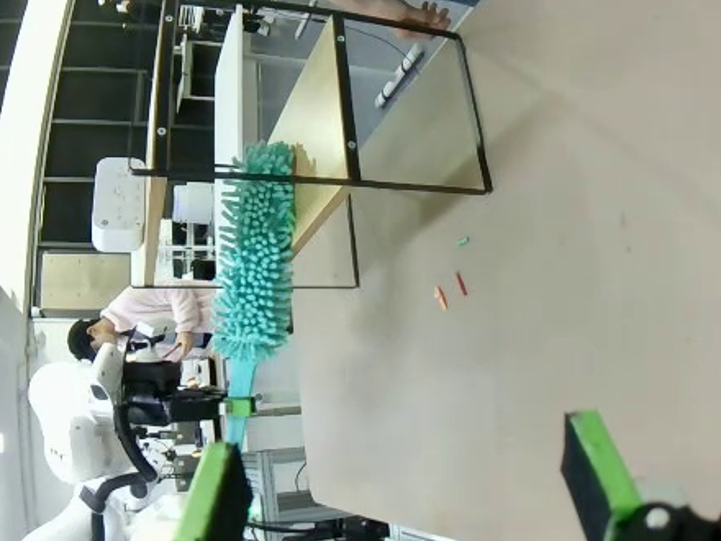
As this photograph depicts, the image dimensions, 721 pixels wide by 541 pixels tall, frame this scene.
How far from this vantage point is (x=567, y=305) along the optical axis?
19.45 inches

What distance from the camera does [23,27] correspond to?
5.659 m

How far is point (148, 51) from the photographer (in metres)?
6.527

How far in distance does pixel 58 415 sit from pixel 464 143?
64.4cm

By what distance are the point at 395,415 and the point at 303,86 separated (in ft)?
1.534

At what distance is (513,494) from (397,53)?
2.382 m

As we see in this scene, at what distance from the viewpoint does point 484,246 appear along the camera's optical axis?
2.036 ft

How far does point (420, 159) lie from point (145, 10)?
6998 mm

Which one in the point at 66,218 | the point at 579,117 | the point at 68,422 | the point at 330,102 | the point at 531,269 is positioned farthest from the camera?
the point at 66,218

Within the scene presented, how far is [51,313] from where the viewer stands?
587.5 centimetres

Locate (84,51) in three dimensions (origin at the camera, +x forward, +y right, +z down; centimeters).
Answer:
(615.7, -331.2, -257.4)

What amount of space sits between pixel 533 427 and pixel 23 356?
6296 millimetres

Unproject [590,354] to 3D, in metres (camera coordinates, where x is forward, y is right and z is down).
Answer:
(0.465, 0.192, 0.072)

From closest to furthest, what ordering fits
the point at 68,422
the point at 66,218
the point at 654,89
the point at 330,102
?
the point at 654,89
the point at 330,102
the point at 68,422
the point at 66,218

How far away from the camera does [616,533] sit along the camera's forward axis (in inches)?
3.61

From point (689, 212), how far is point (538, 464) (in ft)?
0.928

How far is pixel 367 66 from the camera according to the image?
255.8 centimetres

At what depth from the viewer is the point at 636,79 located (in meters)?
0.408

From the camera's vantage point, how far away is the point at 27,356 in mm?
5670

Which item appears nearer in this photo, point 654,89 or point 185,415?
point 654,89

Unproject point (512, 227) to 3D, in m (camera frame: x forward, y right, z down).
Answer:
(0.572, 0.150, -0.043)

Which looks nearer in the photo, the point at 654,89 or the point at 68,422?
the point at 654,89

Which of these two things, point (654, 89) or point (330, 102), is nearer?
point (654, 89)
